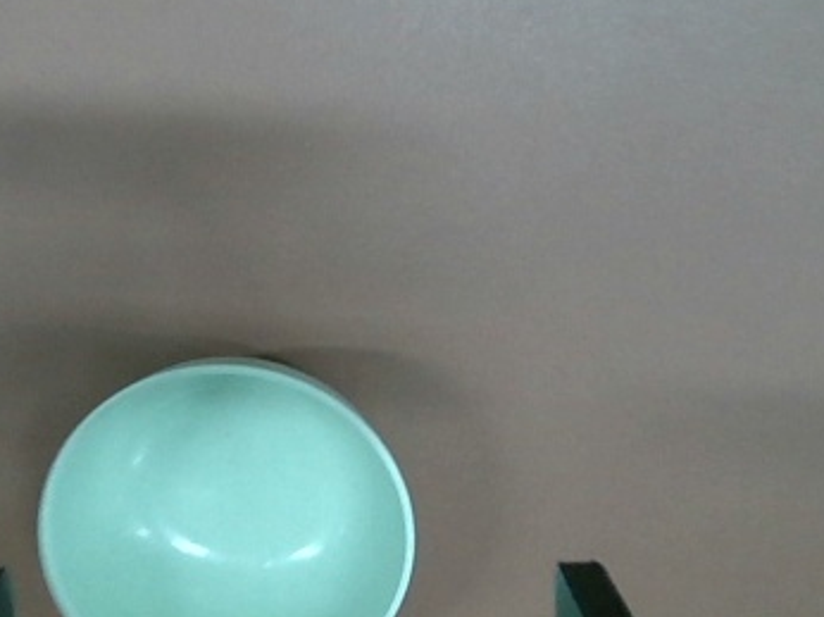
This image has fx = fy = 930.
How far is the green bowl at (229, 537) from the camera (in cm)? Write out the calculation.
True span ≈ 13.9 cm
Edges: (39, 532), (413, 532)
Span in the image = 413 - 39 = 374 px
Depth = focal length * true span / span in the image = 930 * 13.9 / 374 = 34.6 cm
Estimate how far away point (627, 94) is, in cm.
34.0
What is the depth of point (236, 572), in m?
0.380
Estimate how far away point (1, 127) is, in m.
0.346
